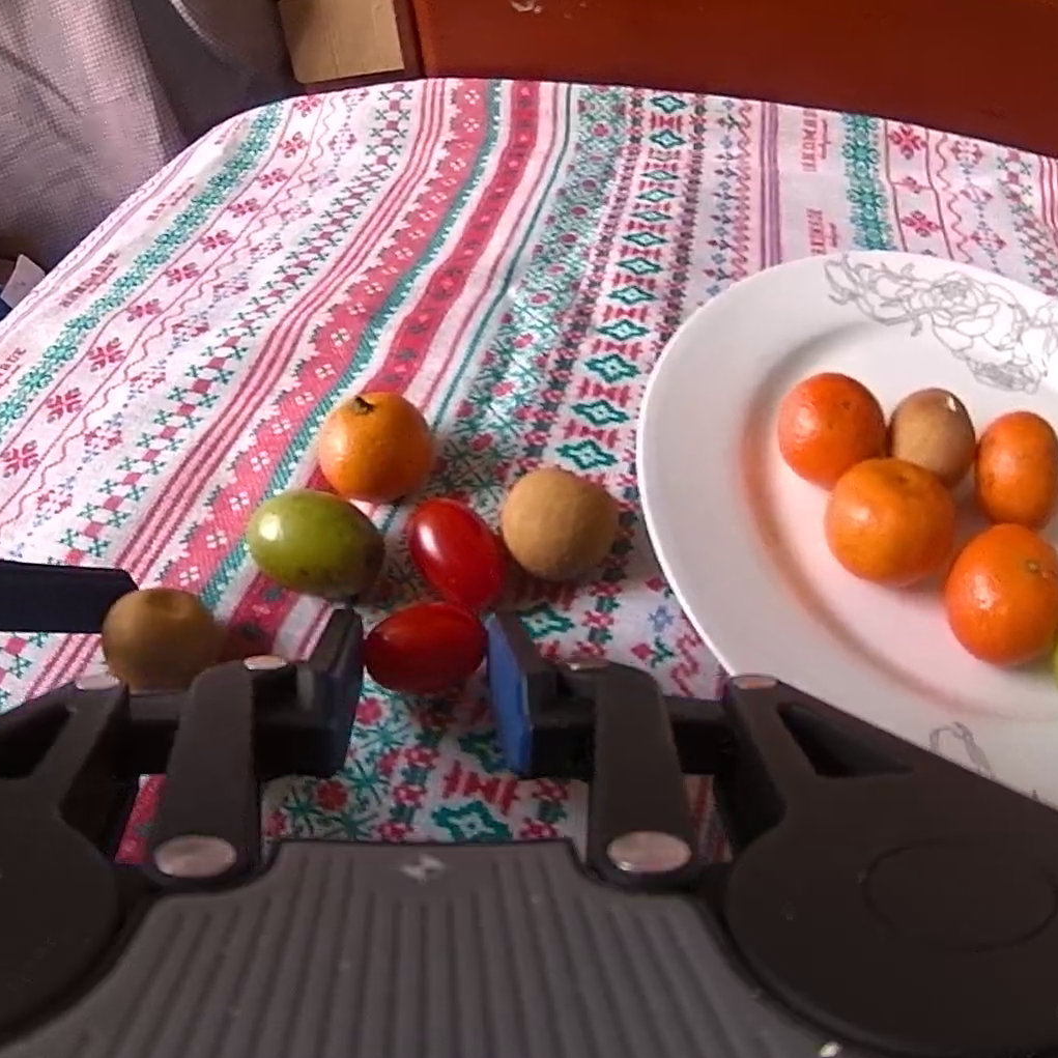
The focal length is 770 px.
**In the robot's view, is the oblong red cherry tomato at x=457, y=553 narrower than 4.2 centimeters?**
Yes

**which direction does the green fruit at x=318, y=544 need to be dragged to reach the white plate at x=975, y=333, right or left?**
Right

**Someone wants to drag the white plate at x=975, y=333 to the oblong red cherry tomato at x=457, y=553. Do they drag it right or left in the picture?**
Left

**Quick check: is the green fruit at x=318, y=544 less than 1 centimeter wide?**
No

